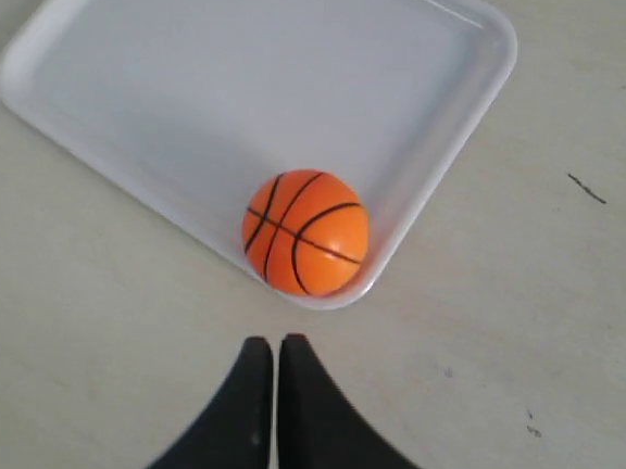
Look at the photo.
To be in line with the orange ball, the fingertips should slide 1.4 centimetres right.
